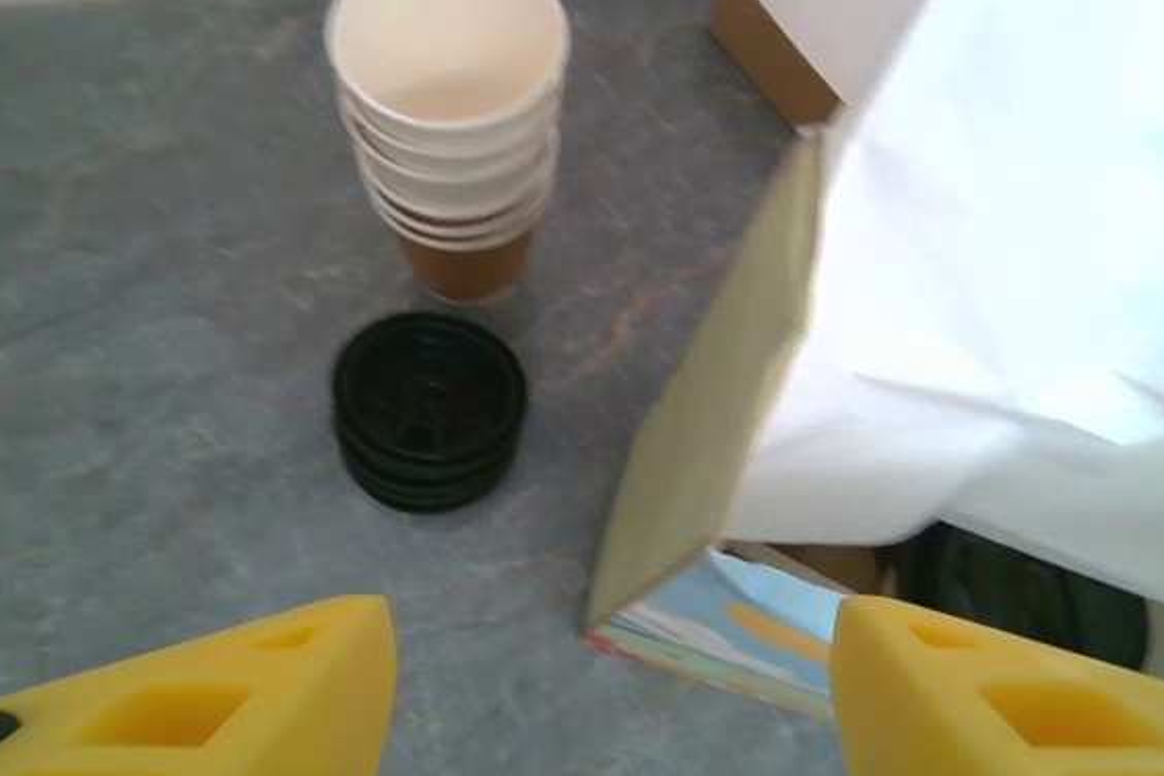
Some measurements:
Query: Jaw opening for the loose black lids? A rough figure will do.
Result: It's about 3 inches across.
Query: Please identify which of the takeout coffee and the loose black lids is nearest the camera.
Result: I'd say the takeout coffee.
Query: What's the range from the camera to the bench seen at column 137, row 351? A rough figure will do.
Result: About 17 inches from the camera.
